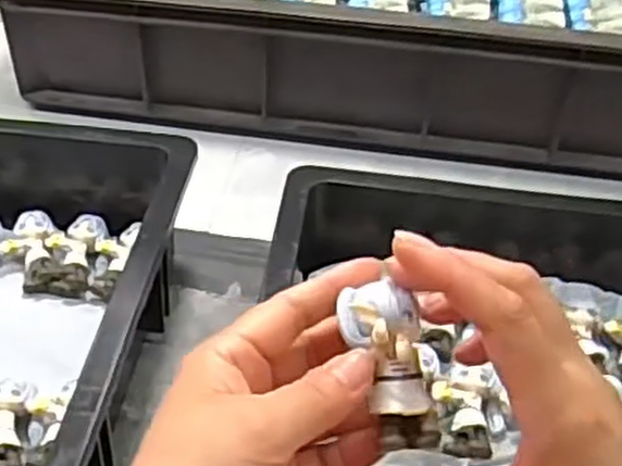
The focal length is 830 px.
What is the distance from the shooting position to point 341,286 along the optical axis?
0.307m

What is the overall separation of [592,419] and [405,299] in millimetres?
74

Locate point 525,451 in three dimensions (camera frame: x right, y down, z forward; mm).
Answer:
(69, 72, 271)

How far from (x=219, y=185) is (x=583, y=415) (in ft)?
1.332

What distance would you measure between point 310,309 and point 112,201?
0.297 metres

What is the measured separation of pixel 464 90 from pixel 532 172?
0.085 meters

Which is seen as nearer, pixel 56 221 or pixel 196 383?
pixel 196 383

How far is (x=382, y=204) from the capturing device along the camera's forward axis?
0.580 metres

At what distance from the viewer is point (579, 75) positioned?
1.971 feet

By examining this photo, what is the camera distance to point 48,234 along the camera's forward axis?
0.535 metres

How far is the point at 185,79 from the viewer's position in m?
0.653

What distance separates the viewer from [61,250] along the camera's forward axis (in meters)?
0.528

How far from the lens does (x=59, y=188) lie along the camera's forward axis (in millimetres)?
569

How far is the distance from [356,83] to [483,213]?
5.73 inches

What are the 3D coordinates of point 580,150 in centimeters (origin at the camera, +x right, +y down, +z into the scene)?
(19.9, -6.0, 64.0)

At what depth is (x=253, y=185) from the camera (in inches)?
25.07

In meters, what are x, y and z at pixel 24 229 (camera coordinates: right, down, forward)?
(-0.190, -0.002, 0.534)

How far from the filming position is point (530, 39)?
603mm

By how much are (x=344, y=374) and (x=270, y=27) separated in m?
0.389
